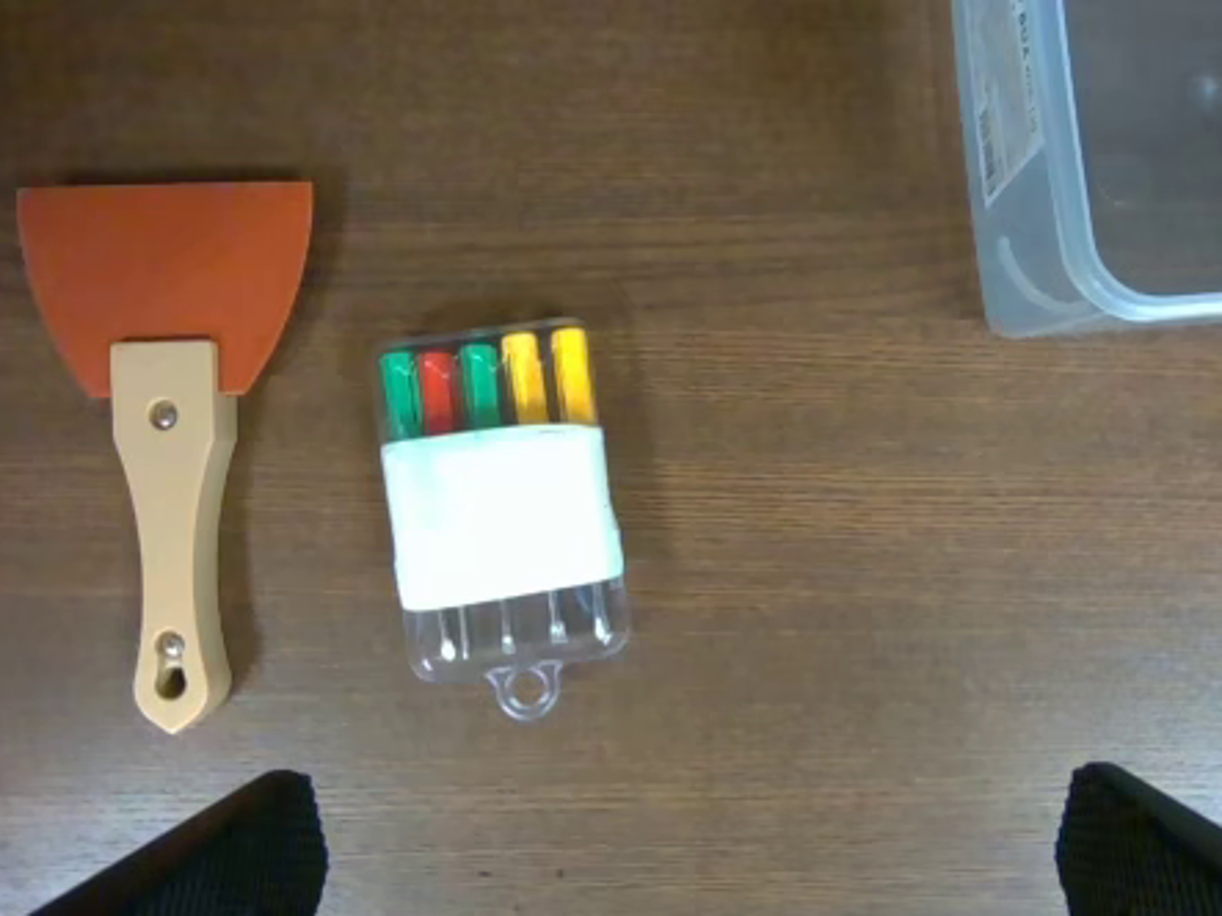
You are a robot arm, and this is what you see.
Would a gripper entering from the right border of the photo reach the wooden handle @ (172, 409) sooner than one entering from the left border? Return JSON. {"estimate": "no"}
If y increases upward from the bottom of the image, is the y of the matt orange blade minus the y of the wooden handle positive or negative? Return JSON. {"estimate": "positive"}
